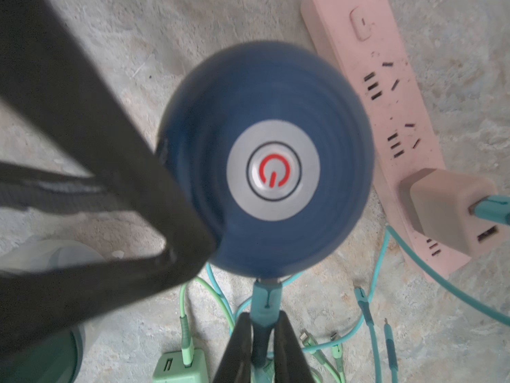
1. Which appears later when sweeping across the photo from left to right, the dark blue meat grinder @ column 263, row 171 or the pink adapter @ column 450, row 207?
The pink adapter.
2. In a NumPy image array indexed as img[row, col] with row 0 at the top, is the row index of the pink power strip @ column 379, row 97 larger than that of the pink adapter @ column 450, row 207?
No.
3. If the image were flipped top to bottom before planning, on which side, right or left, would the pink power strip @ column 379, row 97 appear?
Right.
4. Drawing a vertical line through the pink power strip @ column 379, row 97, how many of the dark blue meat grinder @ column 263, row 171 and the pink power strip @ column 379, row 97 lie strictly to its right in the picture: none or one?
None.
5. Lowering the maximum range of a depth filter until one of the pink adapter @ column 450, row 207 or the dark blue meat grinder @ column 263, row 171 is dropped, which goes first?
The pink adapter.
